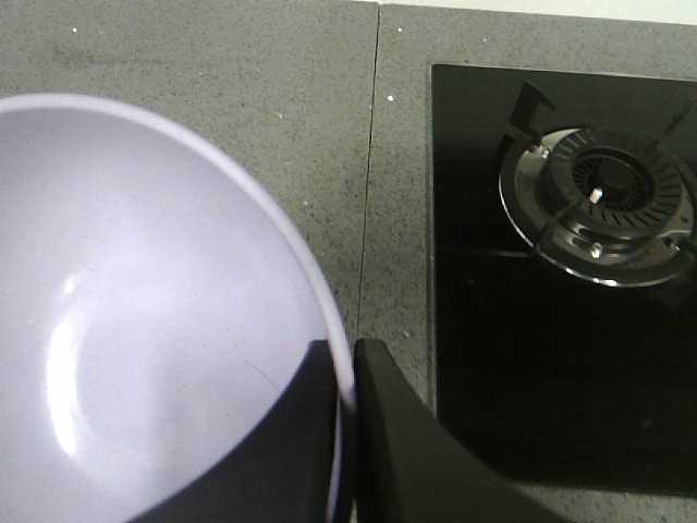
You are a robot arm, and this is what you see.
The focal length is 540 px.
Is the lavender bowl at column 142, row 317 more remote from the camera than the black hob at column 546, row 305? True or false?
False.
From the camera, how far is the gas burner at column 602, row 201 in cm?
44.9 cm.
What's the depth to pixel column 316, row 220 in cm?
46.1 cm.
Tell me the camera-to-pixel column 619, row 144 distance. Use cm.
47.4 cm.
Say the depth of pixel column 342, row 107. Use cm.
53.8 cm.
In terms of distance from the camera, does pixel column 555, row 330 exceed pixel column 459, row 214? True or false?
False.
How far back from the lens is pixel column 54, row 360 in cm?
15.4 cm.
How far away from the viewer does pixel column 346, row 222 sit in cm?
46.0 cm.
